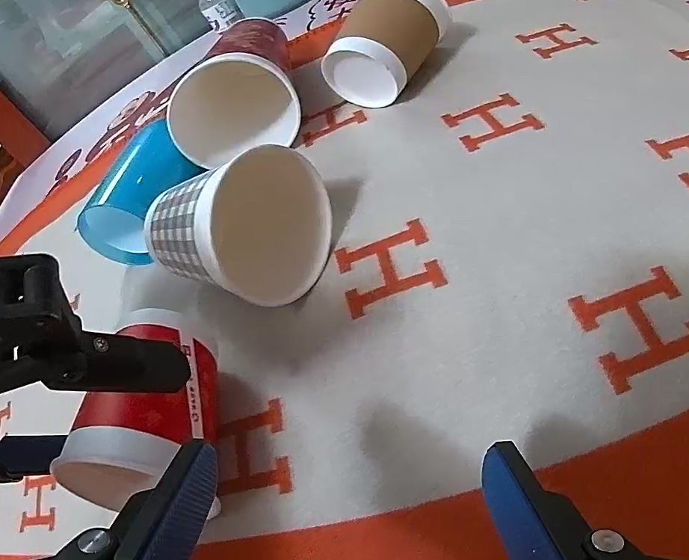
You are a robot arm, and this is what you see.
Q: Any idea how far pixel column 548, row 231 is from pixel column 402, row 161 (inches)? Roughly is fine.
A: 4in.
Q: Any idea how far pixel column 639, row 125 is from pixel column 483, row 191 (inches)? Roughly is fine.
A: 4in.
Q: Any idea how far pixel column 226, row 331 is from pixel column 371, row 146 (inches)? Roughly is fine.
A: 6in.
